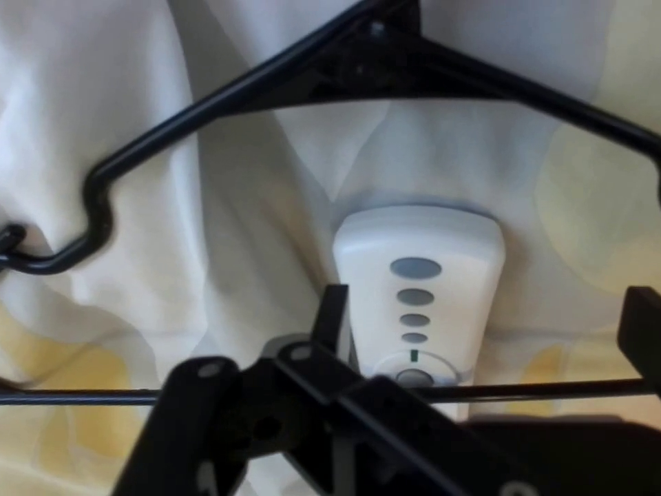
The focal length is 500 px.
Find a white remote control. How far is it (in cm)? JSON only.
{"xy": [419, 275], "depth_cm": 17.5}
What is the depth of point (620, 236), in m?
0.17
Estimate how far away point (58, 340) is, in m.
0.20
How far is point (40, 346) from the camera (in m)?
0.20
